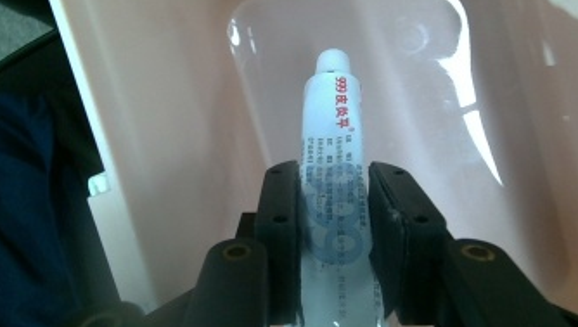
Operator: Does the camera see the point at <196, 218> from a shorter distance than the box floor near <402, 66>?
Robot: Yes
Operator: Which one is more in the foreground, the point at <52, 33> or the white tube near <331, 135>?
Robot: The white tube near <331, 135>
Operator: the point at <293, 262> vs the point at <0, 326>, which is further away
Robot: The point at <0, 326>
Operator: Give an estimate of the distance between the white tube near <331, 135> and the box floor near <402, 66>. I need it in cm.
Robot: 11.9 cm
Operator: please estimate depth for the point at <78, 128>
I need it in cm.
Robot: 32.4 cm
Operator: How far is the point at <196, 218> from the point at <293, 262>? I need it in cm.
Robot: 6.6 cm
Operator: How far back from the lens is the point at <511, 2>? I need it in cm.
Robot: 18.8 cm
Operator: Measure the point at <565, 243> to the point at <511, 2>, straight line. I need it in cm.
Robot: 12.8 cm
